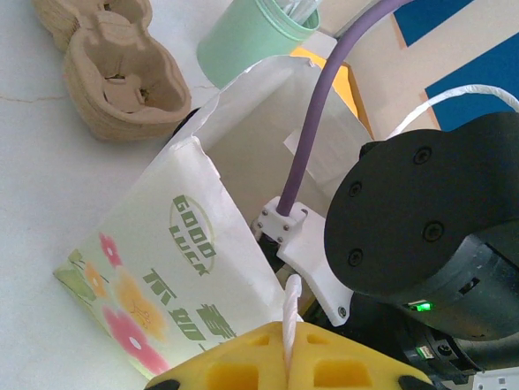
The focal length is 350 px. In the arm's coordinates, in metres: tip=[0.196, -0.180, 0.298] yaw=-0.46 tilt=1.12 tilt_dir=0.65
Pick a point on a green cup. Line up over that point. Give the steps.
Green cup: at (253, 31)
Going straight down, the gripper lands at: (56, 380)
Offset right in the image ≈ 0.093 m
Offset up in the image ≈ 0.402 m
Image right, in the arm's axes = (cos(yaw), sin(yaw)) = (cos(-0.46), sin(-0.46)) = (0.896, -0.444)
Image up, in the arm's axes = (-sin(yaw), cos(yaw)) = (0.444, 0.896)
Move = offset right × image right + offset up × image up = 0.093 × (0.896, -0.444) + 0.402 × (0.444, 0.896) = (0.262, 0.319) m
Target = tip + move = (0.196, -0.180) + (0.262, 0.319) = (0.458, 0.139) m
Length of the move = √(0.262² + 0.319²) = 0.413 m
Lined up before moving (within 0.02 m)? 0.413 ≥ 0.02, so no
